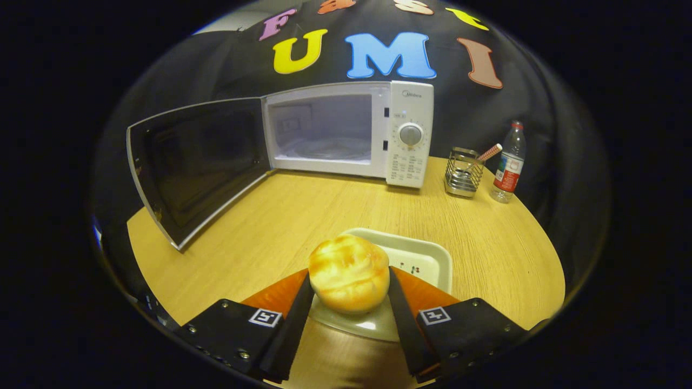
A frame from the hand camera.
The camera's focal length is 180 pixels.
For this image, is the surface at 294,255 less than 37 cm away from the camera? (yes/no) yes
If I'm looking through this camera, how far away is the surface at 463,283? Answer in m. The camera is 0.159 m from the surface at 463,283.
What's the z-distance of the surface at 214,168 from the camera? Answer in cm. Maybe 27.9 cm.
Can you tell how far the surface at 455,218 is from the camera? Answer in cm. It's 27.4 cm away.
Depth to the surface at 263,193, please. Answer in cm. Looks like 38.1 cm.
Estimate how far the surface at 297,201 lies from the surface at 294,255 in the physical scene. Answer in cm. About 15.3 cm.
